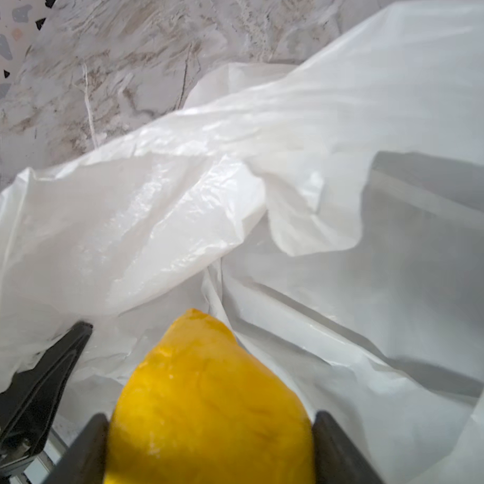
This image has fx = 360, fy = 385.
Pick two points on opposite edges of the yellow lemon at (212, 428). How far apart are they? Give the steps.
True size ≈ 5.0 cm
Opposite edges: (108, 428), (310, 428)
Apparent size = 310 − 108 = 202 px
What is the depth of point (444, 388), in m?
0.229
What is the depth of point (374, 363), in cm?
24.9
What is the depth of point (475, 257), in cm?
24.1
